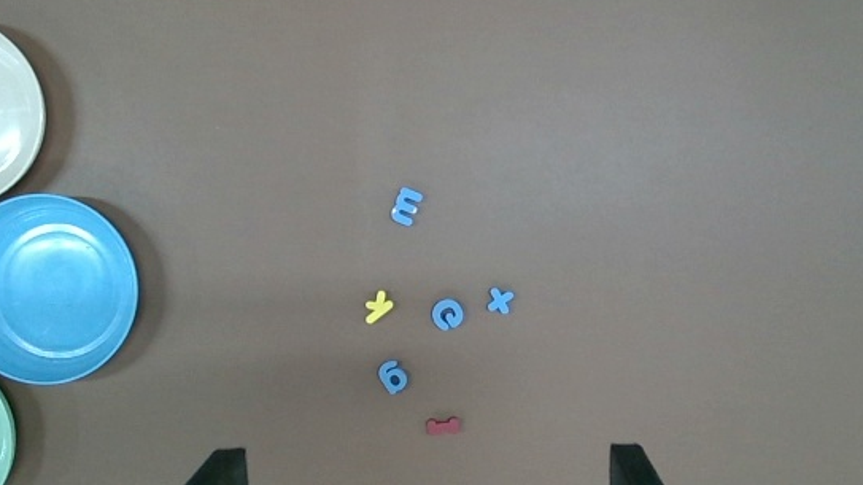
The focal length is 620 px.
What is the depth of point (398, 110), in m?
0.646
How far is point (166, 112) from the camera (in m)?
0.649
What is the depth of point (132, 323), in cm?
65.7
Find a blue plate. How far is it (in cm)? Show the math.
Pixel: (46, 274)
Opposite edges: (47, 194), (47, 384)
Size in the image = 384 - 194 = 190 px
True size: about 19.7 cm
Distance = focal length * true size / size in the image = 620 * 19.7 / 190 = 64.3 cm
